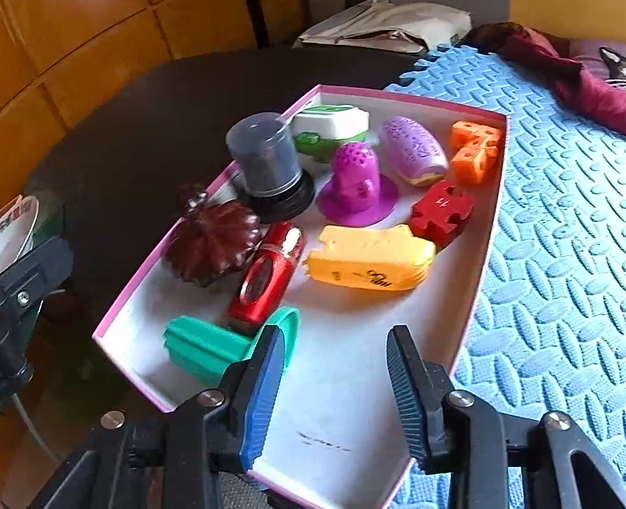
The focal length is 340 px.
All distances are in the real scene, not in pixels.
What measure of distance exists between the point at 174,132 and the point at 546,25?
94.5 cm

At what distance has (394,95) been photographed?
27.3 cm

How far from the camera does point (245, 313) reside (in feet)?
0.582

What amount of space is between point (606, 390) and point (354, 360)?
0.152m

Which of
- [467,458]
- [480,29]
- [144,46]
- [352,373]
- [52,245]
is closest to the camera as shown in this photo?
[467,458]

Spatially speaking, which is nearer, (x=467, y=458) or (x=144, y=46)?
(x=467, y=458)

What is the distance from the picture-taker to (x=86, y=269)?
302mm

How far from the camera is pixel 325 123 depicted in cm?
22.5

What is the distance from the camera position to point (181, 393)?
0.574 feet

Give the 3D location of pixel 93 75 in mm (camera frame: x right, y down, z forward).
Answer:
(-578, -451, 642)

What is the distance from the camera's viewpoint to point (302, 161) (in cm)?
27.4

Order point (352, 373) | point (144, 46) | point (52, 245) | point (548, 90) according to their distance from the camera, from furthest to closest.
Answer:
point (144, 46)
point (548, 90)
point (352, 373)
point (52, 245)

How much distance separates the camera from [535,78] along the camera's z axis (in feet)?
1.078

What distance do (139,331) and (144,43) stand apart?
904mm

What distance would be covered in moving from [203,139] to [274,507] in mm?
396

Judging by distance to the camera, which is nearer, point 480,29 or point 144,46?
point 480,29

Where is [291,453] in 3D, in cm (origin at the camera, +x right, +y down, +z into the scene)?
(-1.2, 9.9, 14.6)

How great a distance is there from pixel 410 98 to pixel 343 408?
25.3cm

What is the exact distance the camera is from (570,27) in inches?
21.12

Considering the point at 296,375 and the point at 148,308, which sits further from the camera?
the point at 148,308

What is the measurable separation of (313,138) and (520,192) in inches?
6.39

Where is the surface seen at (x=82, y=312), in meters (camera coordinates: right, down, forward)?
(-0.225, 0.057, 0.269)

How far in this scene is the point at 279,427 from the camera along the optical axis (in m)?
0.156
